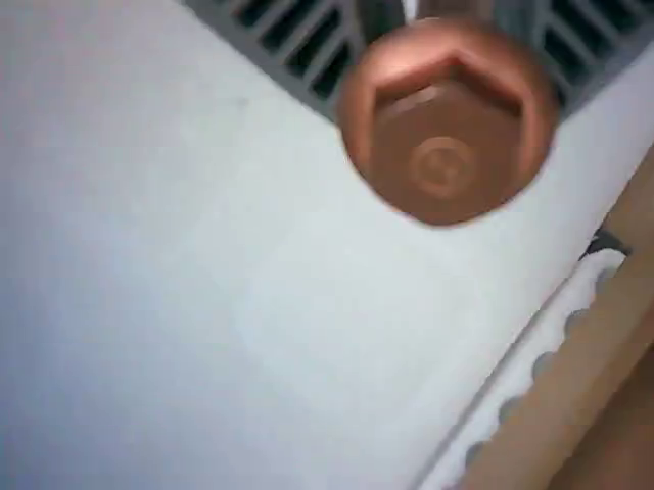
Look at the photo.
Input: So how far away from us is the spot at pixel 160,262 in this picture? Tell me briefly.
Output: About 27.5 cm.
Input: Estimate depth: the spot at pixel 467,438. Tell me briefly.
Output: Depth: 25.2 cm.
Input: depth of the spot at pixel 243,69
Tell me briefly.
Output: 24.9 cm from the camera.
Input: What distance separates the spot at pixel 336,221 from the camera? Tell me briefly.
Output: Approximately 25.2 cm.
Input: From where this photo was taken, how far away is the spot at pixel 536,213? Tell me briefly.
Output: Depth: 23.2 cm.
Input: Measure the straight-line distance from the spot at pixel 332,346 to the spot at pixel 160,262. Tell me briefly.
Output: ~11.2 cm
